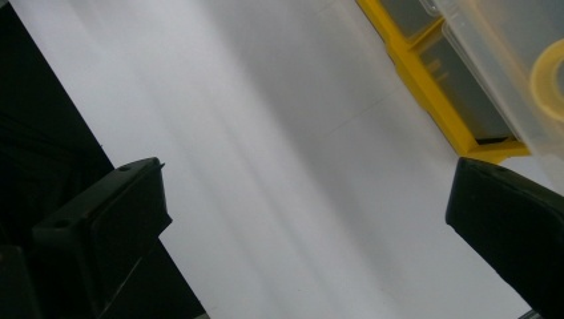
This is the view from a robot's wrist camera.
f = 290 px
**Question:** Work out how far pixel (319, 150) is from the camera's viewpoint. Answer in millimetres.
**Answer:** 317 millimetres

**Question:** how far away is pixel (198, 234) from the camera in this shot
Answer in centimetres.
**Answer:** 31.2 centimetres

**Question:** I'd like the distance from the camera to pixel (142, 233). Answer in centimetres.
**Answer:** 7.8 centimetres

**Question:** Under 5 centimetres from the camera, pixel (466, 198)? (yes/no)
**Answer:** No

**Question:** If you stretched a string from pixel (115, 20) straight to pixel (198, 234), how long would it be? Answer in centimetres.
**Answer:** 25.2 centimetres

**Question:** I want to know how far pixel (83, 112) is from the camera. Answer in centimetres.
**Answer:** 31.0 centimetres

